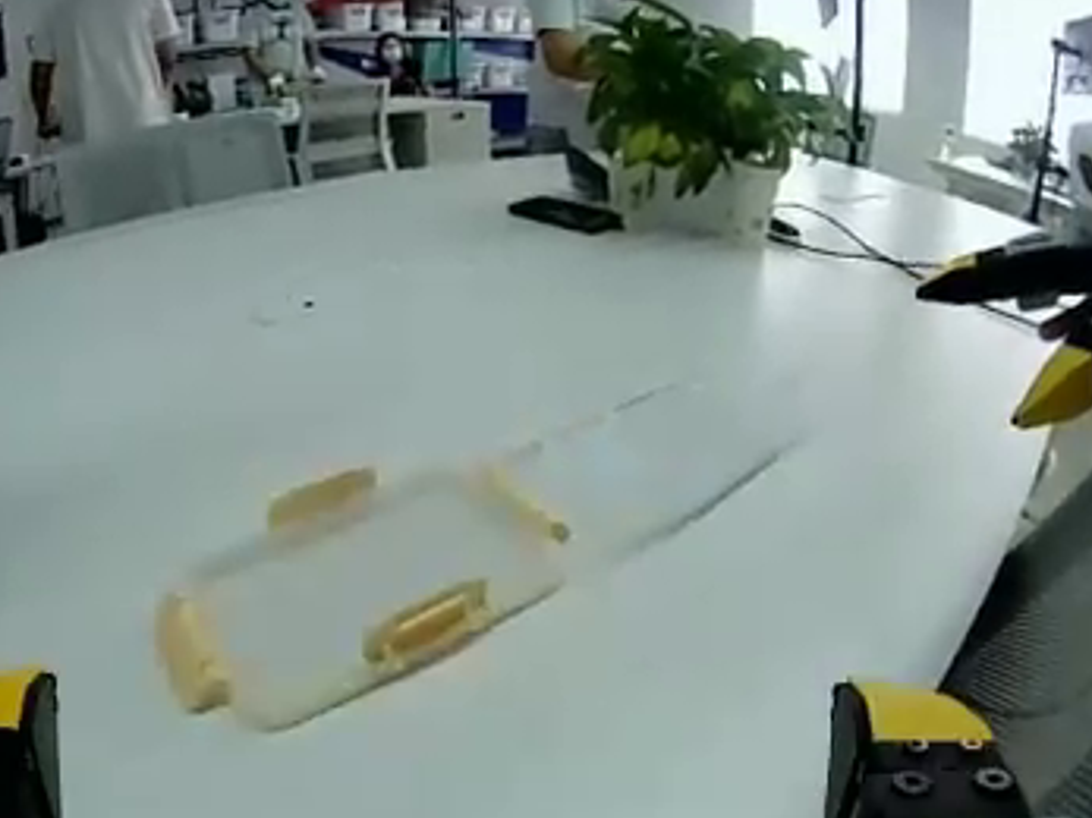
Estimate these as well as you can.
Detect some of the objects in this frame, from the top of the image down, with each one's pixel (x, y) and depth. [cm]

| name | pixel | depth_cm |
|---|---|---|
| white office chair | [344, 127] | 320.4 |
| white office chair | [243, 152] | 117.1 |
| white office chair | [133, 177] | 106.8 |
| black smartphone | [555, 212] | 92.2 |

